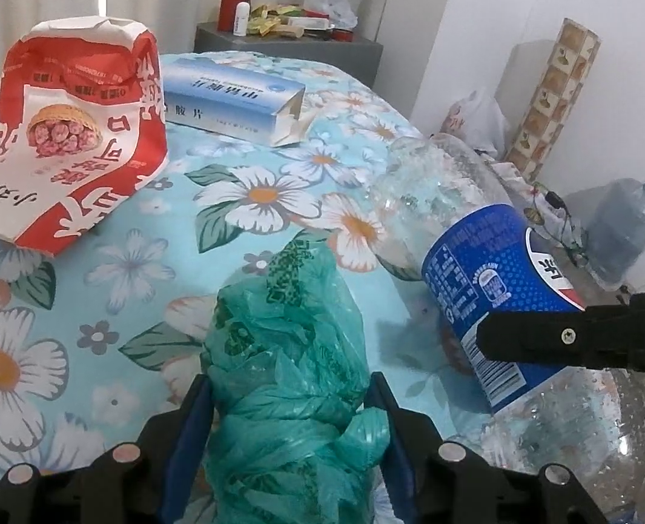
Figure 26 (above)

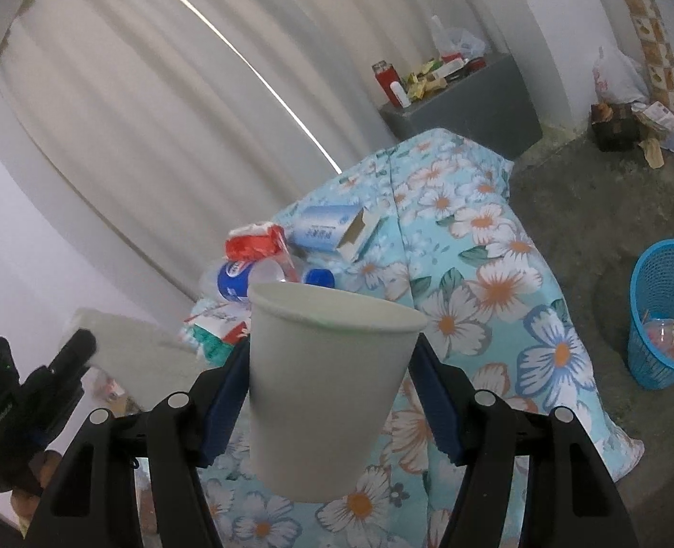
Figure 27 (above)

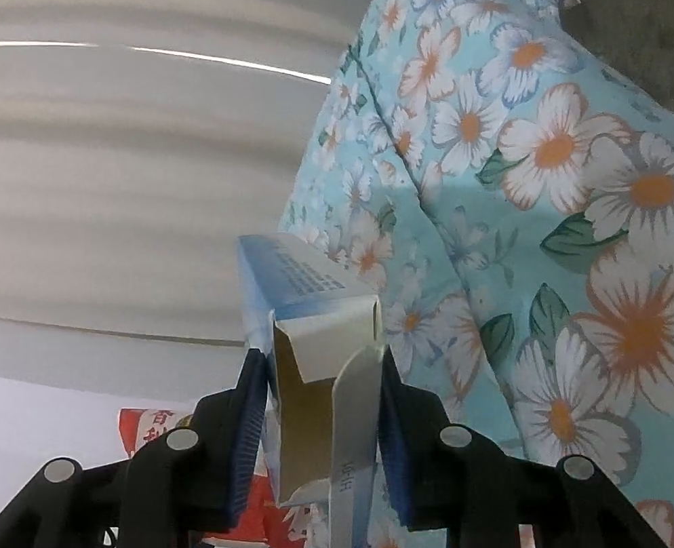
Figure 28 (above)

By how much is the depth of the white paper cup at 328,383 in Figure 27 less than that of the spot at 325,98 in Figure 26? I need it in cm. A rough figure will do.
30cm
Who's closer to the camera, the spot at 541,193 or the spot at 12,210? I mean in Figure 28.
the spot at 541,193
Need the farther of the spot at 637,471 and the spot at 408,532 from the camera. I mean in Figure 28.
the spot at 408,532
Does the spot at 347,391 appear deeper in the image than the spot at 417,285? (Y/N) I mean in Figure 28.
N
